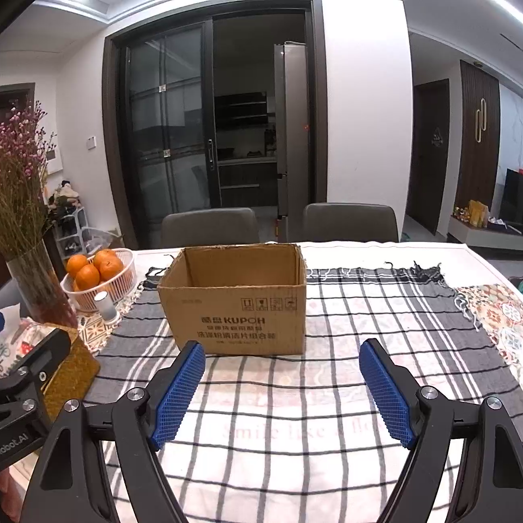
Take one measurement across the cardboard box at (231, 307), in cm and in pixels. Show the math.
Actual size ≈ 20.5 cm
Edge pixels: (230, 245), (233, 354)
Size in pixels = √((233 − 230)² + (354 − 245)²) = 109 px
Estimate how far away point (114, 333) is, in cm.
45.8
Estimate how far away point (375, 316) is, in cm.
50.6
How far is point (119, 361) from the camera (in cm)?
39.9
